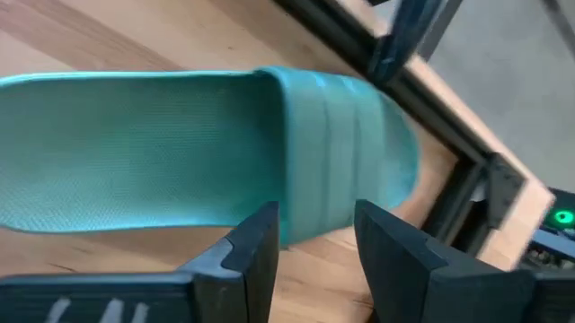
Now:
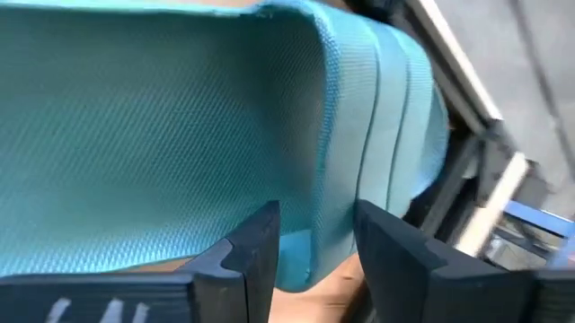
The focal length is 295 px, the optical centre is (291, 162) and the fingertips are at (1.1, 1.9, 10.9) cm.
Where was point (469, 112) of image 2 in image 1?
[468, 147]
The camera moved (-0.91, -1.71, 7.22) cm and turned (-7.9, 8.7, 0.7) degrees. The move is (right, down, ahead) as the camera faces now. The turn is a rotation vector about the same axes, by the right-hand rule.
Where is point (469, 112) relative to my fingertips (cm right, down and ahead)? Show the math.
In image 1: (468, 147)
Lens distortion: small
Without the rotation = (468, 147) rotated by (7.9, -8.7, -0.7) degrees = (414, 106)
Disparity in x = 414 - 469 = -55 px
Pixels from centre = 414 - 291 = 123 px
Depth = (focal length * move right - pixels from centre * move ahead) / disparity = (295 * (-0.91) - 123 * 7.22) / (-55) = (-268.45 - 888.06) / (-55) = -1156.51 / (-55) = 21.0 cm
Right of the camera = (x - centre x) * depth / focal length = (469 - 291) * 21.0 / 295 = 12.7 cm
Down from the camera = (y - centre y) * depth / focal length = (112 - 162) * 21.0 / 295 = -3.6 cm
Offset = (right, down, depth) - fingertips = (12.7, -3.6, 21.0) - (1.1, 1.9, 10.9) = (11.6, -5.5, 10.1) cm
Between the fingers? no
